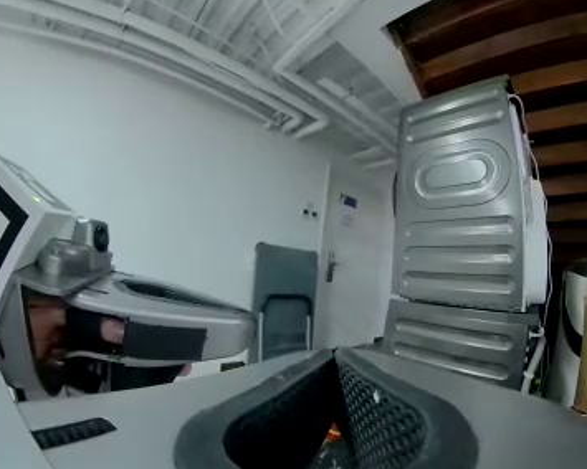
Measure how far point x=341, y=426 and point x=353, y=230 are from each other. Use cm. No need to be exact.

The distance is about 288 centimetres.

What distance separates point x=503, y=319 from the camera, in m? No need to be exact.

Looks like 0.55 metres.

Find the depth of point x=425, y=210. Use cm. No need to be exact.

Point x=425, y=210 sits about 81 centimetres away.

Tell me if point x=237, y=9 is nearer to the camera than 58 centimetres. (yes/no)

no

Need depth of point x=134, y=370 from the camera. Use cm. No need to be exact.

It's 13 centimetres away.

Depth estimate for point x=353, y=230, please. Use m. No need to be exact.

The depth is 2.89 metres.

